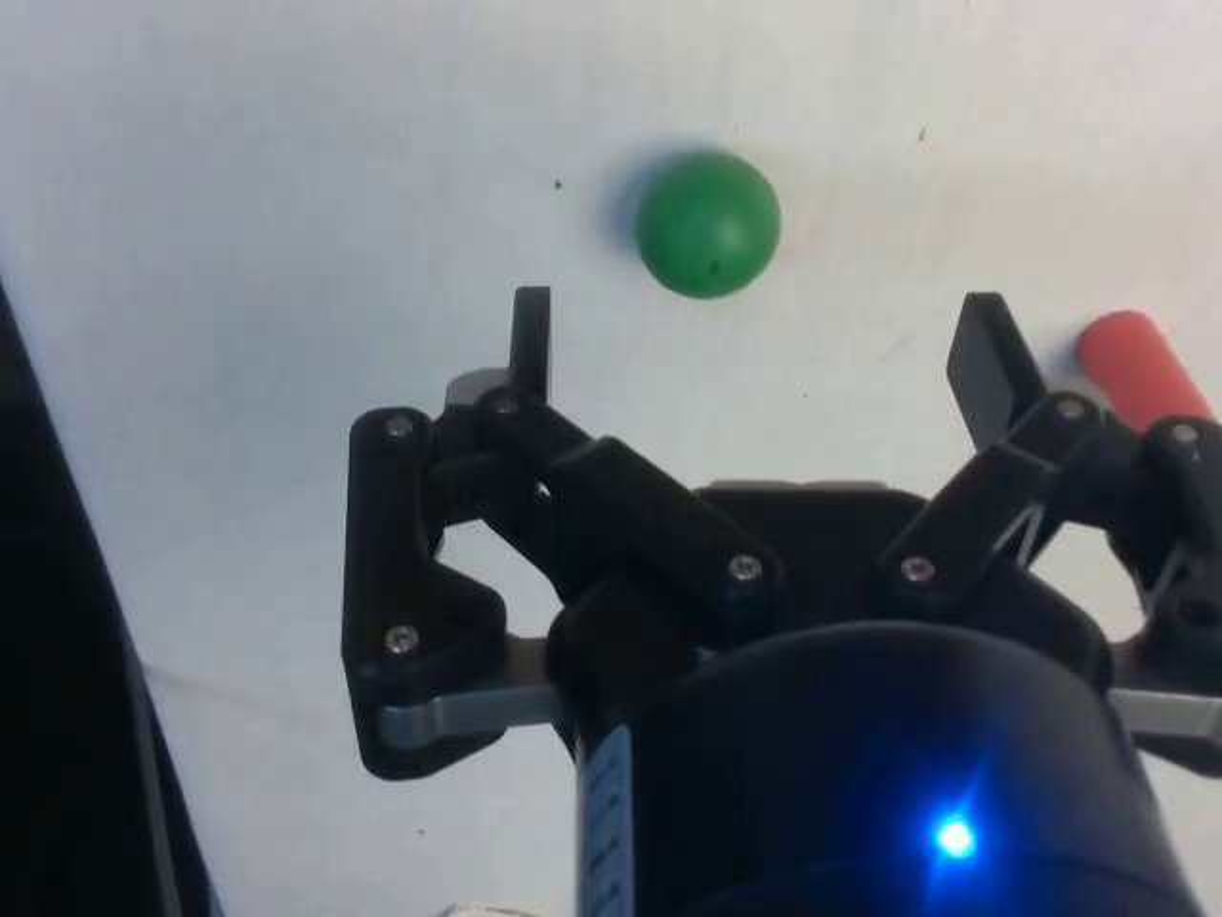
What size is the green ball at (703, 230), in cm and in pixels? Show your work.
Real span ≈ 4.3 cm
Endpoints: (656, 278), (760, 174)
Span in pixels = √((760 − 656)² + (278 − 174)²) = 147 px
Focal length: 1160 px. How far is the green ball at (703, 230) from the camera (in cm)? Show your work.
Depth = focal length × real span ÷ span in pixels = 1160 × 4.3 ÷ 147 = 33.9 cm
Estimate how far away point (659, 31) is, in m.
0.336
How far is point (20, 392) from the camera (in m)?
0.429
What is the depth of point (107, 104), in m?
0.344
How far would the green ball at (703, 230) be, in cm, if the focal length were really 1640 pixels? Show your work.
Depth = focal length × real span ÷ span in pixels = 1640 × 4.3 ÷ 147 = 48.0 cm
